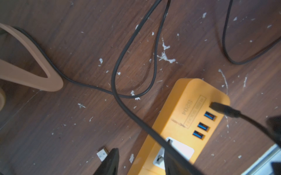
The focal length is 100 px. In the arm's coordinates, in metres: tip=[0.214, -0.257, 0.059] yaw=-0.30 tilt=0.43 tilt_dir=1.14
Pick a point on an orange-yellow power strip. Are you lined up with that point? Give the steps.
Orange-yellow power strip: at (182, 106)
Spot straight below the gripper: (138, 129)
Gap right in the picture ≈ 0.046 m
Gap up in the picture ≈ 0.035 m
Picture right, in the arm's axes = (cos(yaw), sin(yaw)) = (cos(-0.30), sin(-0.30)) = (0.955, -0.296)
Picture up, in the arm's axes = (-sin(yaw), cos(yaw)) = (0.296, 0.955)
Move = gap right × picture right + gap up × picture up = 0.046 × (0.955, -0.296) + 0.035 × (0.296, 0.955) = (0.054, 0.020) m
Target = tip + move = (0.214, -0.257) + (0.054, 0.020) = (0.268, -0.237) m
Length of the move = √(0.054² + 0.020²) = 0.058 m
Lined up (within 0.02 m)? 0.058 ≥ 0.02, so no
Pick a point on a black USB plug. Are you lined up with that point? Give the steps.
Black USB plug: at (220, 108)
Spot straight below the gripper: (138, 129)
Gap right in the picture ≈ 0.076 m
Gap up in the picture ≈ 0.035 m
Picture right, in the arm's axes = (cos(yaw), sin(yaw)) = (cos(-0.30), sin(-0.30)) = (0.955, -0.296)
Picture up, in the arm's axes = (-sin(yaw), cos(yaw)) = (0.296, 0.955)
Move = gap right × picture right + gap up × picture up = 0.076 × (0.955, -0.296) + 0.035 × (0.296, 0.955) = (0.083, 0.011) m
Target = tip + move = (0.214, -0.257) + (0.083, 0.011) = (0.297, -0.246) m
Length of the move = √(0.083² + 0.011²) = 0.084 m
Lined up (within 0.02 m)? 0.084 ≥ 0.02, so no
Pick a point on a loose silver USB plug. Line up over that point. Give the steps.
Loose silver USB plug: at (103, 154)
Spot straight below the gripper: (138, 129)
Gap right in the picture ≈ -0.048 m
Gap up in the picture ≈ -0.031 m
Picture right, in the arm's axes = (cos(yaw), sin(yaw)) = (cos(-0.30), sin(-0.30)) = (0.955, -0.296)
Picture up, in the arm's axes = (-sin(yaw), cos(yaw)) = (0.296, 0.955)
Move = gap right × picture right + gap up × picture up = -0.048 × (0.955, -0.296) + (-0.031) × (0.296, 0.955) = (-0.055, -0.015) m
Target = tip + move = (0.214, -0.257) + (-0.055, -0.015) = (0.159, -0.272) m
Length of the move = √((-0.055)² + (-0.015)²) = 0.057 m
Already lined up (within 0.02 m)? 0.057 ≥ 0.02, so no
